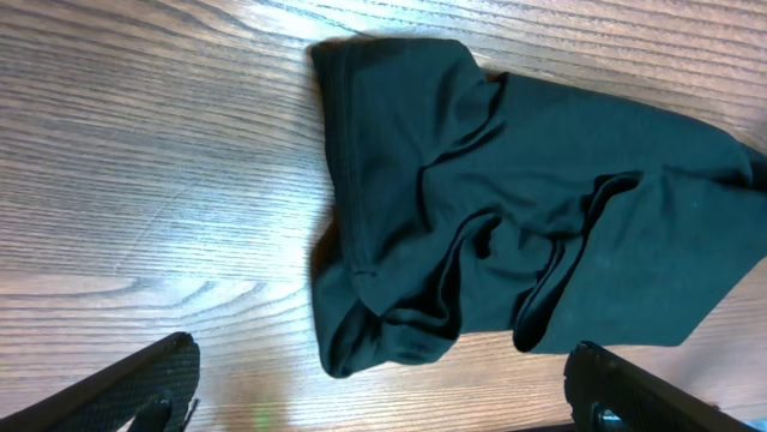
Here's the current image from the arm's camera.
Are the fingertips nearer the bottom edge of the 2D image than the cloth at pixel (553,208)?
yep

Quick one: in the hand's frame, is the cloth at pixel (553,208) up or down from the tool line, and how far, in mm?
down 46

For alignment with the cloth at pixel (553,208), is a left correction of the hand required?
nope

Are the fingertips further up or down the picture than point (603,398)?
up

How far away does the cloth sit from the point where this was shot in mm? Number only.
282

